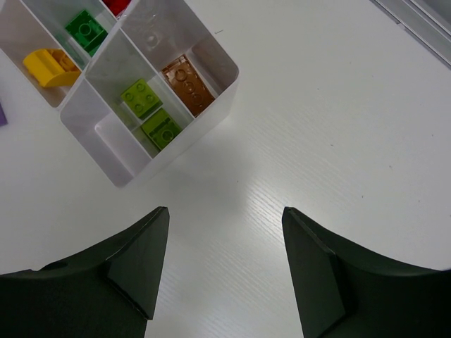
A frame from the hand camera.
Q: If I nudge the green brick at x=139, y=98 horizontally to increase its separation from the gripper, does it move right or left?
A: left
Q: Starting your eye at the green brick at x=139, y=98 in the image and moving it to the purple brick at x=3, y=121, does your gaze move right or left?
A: left
